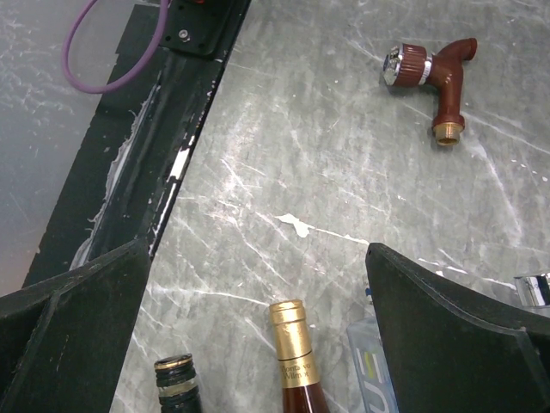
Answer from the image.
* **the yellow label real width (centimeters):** 1.9
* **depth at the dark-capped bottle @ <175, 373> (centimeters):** 26.7
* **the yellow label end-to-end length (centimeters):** 2.7
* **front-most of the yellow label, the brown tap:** yellow label
